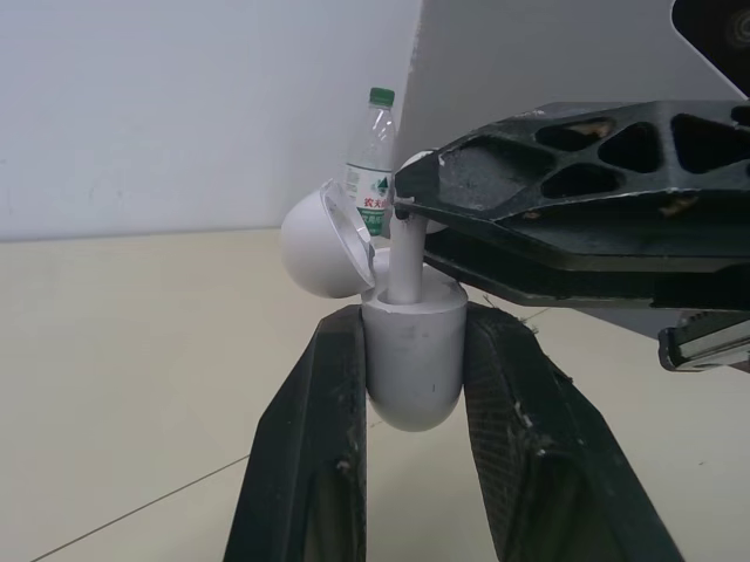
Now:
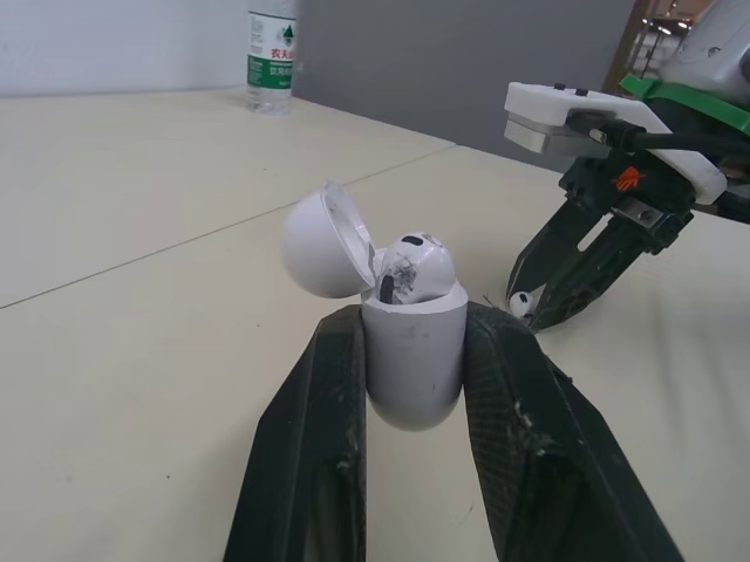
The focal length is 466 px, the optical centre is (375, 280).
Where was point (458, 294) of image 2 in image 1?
moved
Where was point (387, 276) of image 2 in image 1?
moved
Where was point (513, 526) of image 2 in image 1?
on the gripper
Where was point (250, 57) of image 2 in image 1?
hidden
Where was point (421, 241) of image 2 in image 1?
moved
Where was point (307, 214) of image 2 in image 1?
moved
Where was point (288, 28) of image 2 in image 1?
[384, 180]
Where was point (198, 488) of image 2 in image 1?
out of view
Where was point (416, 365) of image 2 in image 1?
moved
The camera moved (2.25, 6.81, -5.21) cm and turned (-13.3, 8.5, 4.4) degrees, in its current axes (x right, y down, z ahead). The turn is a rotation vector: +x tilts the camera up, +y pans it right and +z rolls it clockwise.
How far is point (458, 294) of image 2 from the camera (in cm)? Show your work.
Match in image 1: it moved, so can't triangulate
Estimated depth ≈ 8.4 cm
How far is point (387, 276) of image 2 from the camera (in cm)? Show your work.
Match in image 1: it moved, so can't triangulate
Estimated depth ≈ 8.2 cm
